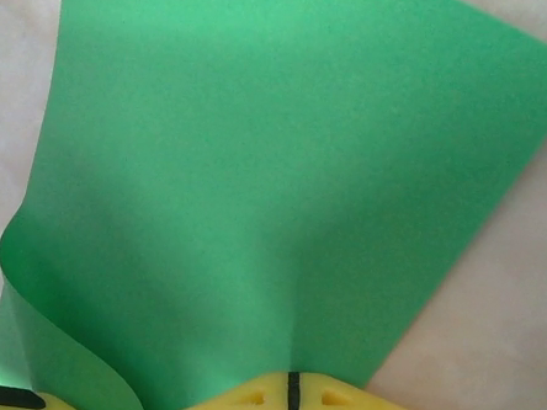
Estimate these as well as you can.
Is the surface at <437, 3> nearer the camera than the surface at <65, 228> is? Yes
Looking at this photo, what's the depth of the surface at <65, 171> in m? 0.117 metres
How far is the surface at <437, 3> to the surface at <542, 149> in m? 0.026 metres
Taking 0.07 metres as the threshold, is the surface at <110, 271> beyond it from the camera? Yes
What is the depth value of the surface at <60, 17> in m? 0.109 metres
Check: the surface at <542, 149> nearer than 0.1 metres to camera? Yes
